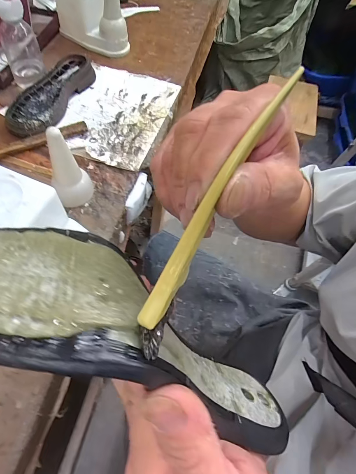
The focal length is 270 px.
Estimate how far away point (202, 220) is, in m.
0.107
